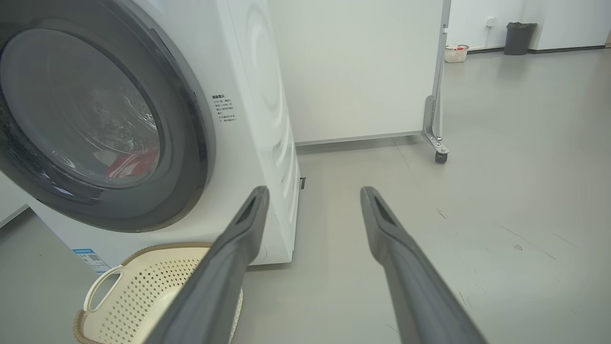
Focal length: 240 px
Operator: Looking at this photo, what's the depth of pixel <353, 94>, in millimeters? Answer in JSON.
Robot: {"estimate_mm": 819}
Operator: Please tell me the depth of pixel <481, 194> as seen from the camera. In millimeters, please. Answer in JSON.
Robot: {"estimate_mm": 559}
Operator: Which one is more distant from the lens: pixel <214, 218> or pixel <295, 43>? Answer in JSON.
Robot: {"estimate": "pixel <295, 43>"}
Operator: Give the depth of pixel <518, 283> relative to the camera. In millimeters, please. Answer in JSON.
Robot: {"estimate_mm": 377}
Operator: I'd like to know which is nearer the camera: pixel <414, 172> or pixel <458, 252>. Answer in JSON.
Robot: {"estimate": "pixel <458, 252>"}
